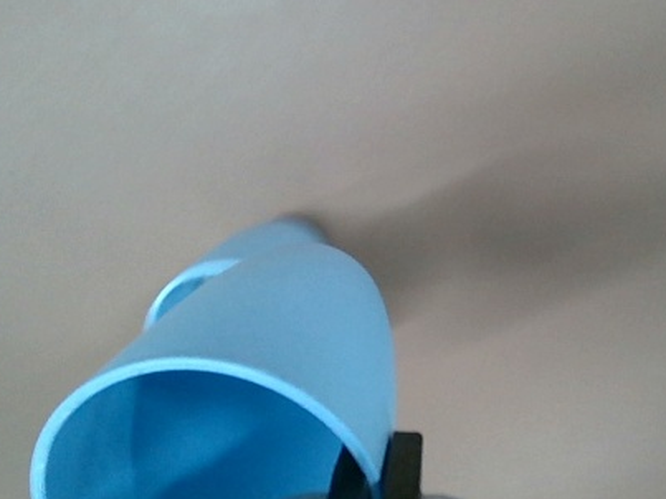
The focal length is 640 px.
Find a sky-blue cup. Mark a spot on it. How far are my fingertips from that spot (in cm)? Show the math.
Where the fingertips would meet: at (386, 471), depth ≈ 16.4 cm
Sky-blue cup: at (256, 372), depth ≈ 13.0 cm
Ahead = object depth − fingertip depth = 13.0 − 16.4 = -3.4 cm
Right of the fingertips ≈ -2.4 cm
Down from the fingertips ≈ -3.3 cm
Straight-line distance = √(ahead² + right² + down²) = √((-3.4)² + (-2.4)² + (-3.3)²) = 5.3 cm
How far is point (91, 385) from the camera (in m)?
0.129
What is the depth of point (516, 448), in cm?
43.2
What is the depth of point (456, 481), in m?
0.441
